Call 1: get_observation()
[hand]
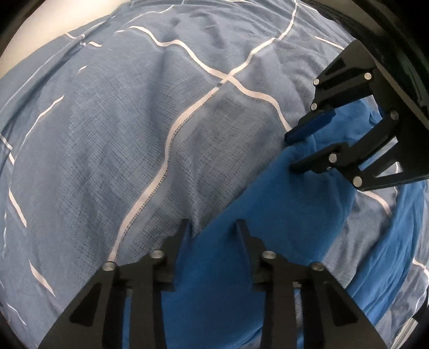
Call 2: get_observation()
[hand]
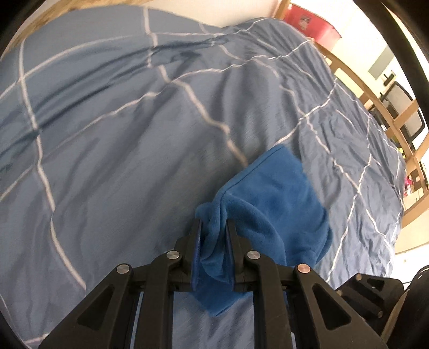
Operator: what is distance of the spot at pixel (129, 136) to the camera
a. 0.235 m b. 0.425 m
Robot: a
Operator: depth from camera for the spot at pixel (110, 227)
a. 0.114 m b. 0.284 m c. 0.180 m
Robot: c
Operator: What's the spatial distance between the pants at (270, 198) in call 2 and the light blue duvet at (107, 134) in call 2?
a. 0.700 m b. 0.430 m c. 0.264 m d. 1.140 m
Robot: c
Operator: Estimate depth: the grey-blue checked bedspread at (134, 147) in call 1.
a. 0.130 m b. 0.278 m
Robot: a
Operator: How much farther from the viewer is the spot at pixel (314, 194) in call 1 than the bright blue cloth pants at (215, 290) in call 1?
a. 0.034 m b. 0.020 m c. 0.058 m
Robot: a
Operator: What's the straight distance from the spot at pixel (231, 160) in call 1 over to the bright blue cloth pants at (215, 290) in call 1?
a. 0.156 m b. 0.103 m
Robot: b
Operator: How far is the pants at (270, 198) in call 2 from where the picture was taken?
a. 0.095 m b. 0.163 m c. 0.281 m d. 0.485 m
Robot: b
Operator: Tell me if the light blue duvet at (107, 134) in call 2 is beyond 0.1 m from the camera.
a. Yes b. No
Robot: a
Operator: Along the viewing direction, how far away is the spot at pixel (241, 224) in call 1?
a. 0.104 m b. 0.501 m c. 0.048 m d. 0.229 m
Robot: a
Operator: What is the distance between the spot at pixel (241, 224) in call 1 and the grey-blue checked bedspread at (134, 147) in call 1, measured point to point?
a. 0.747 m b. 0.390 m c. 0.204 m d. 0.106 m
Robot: d
